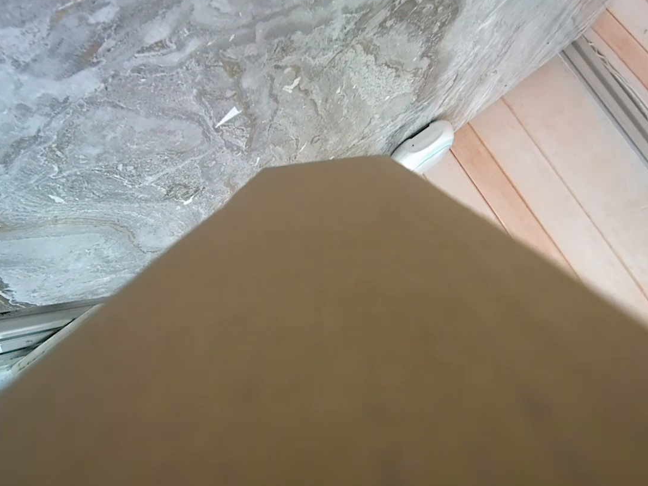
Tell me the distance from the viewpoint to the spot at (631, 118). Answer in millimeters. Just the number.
727

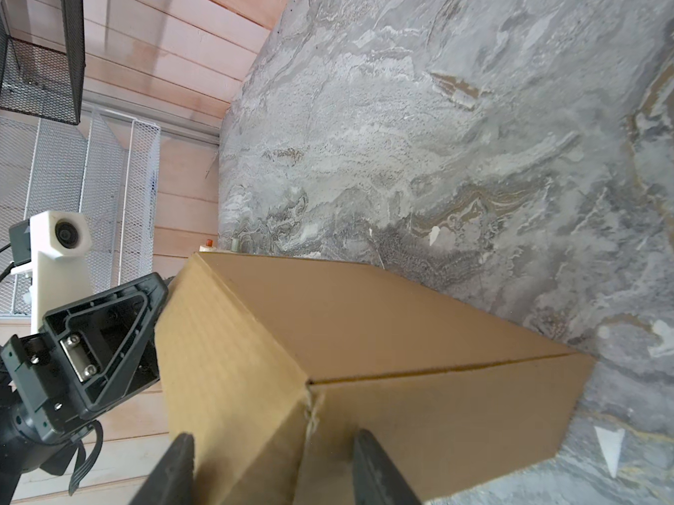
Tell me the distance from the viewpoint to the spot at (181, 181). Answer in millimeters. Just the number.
690

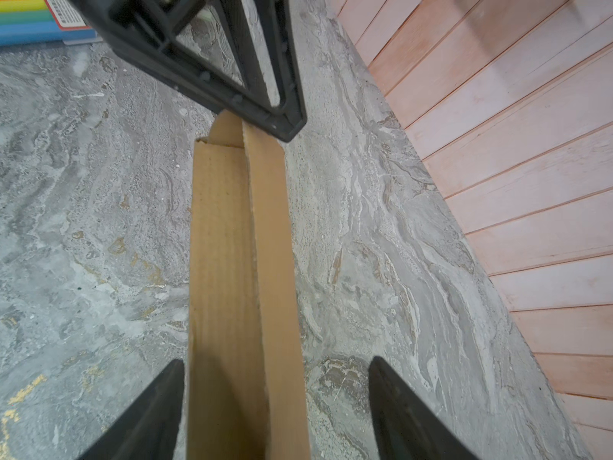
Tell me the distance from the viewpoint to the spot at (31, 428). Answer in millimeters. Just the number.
167

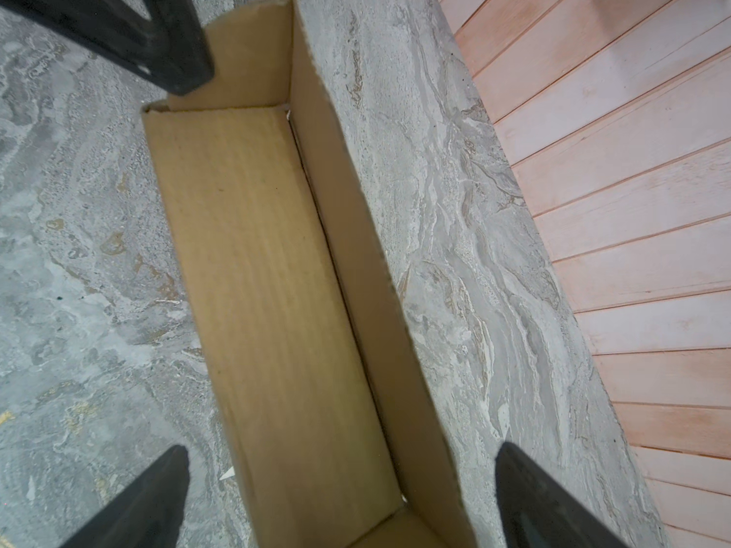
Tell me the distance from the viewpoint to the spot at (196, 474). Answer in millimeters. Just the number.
212

